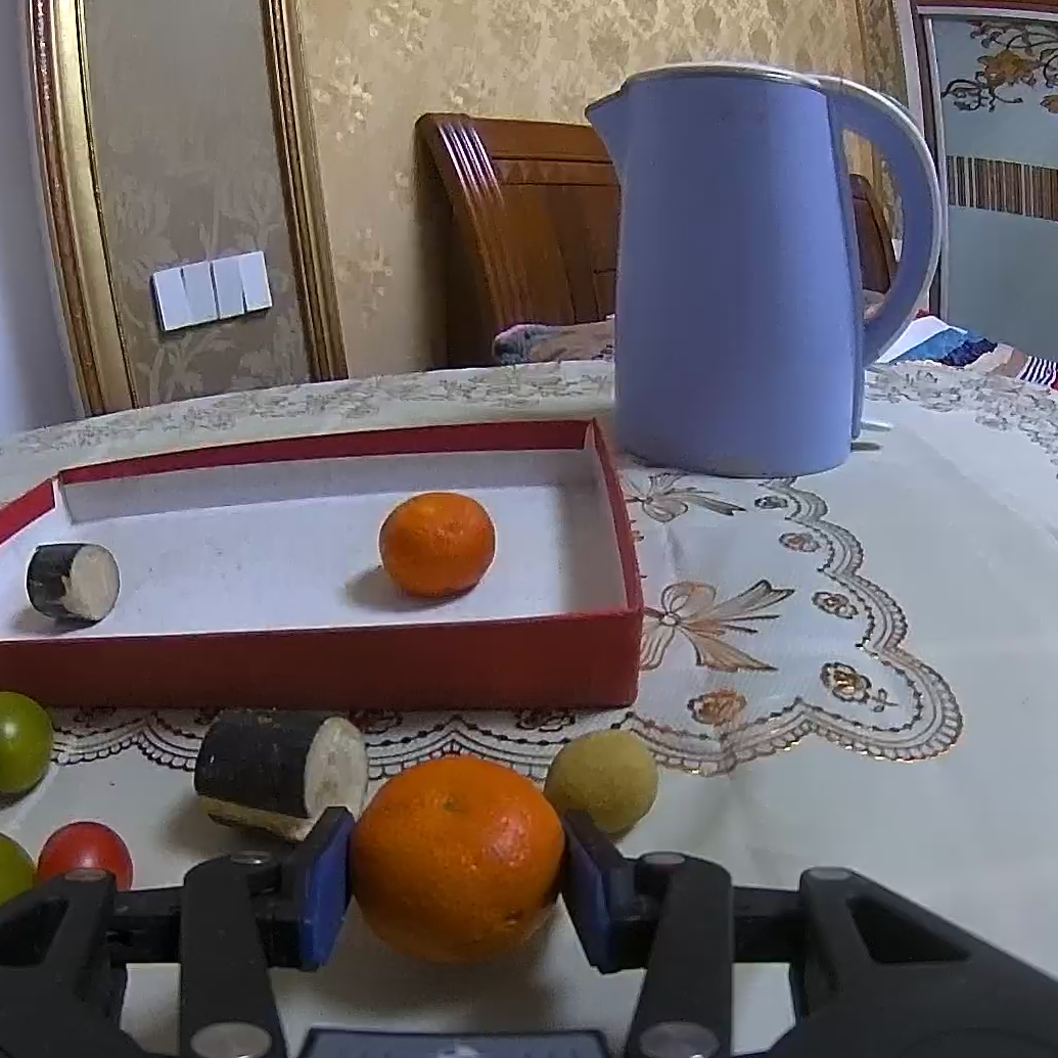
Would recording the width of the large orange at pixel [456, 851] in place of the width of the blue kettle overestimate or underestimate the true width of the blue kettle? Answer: underestimate
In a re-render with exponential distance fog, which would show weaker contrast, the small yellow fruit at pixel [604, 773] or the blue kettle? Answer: the blue kettle
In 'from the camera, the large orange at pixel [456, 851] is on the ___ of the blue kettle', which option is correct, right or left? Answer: left
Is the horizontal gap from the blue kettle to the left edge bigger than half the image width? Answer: yes
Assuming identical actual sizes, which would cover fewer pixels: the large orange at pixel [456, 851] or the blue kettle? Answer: the blue kettle
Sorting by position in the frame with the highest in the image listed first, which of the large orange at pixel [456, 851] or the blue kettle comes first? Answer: the blue kettle
